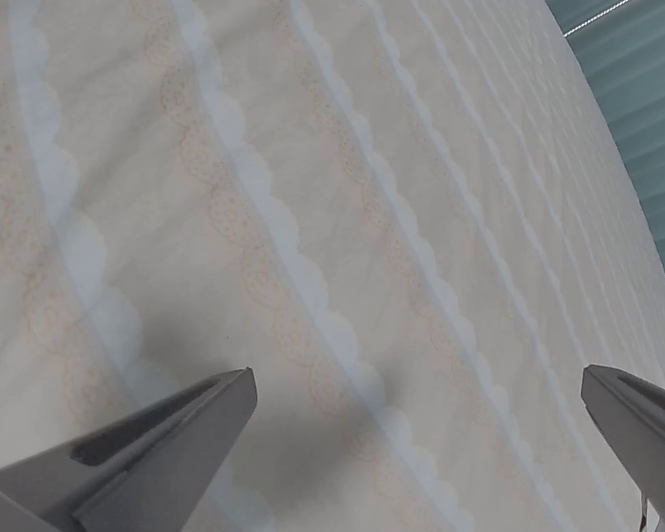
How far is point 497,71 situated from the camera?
0.354m

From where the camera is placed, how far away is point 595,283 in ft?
1.287

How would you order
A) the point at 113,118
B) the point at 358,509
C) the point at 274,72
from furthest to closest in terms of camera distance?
the point at 274,72
the point at 358,509
the point at 113,118

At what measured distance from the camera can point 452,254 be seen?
22.9 centimetres

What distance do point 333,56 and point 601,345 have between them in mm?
438

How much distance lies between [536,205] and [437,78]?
168 millimetres

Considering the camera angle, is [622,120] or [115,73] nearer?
[115,73]

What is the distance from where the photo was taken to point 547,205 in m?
0.345

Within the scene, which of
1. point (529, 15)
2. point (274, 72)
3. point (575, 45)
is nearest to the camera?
point (274, 72)

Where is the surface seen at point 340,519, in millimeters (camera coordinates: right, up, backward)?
(-2, -114, -148)

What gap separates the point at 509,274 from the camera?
0.869 feet

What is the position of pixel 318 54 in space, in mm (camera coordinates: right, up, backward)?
(-13, 126, -195)

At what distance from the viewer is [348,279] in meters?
0.179

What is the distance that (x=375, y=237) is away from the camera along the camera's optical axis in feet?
0.636

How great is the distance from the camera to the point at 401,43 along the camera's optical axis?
24.8 cm

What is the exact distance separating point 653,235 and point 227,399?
1.761m

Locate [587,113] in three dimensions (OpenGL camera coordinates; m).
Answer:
(0.619, 0.363, -0.675)

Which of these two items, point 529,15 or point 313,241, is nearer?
point 313,241

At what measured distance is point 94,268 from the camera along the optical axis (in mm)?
119

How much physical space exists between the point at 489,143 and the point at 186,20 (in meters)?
0.265

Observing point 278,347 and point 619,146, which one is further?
point 619,146

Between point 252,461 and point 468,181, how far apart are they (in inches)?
9.17

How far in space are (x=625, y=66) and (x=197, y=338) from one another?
160.7cm
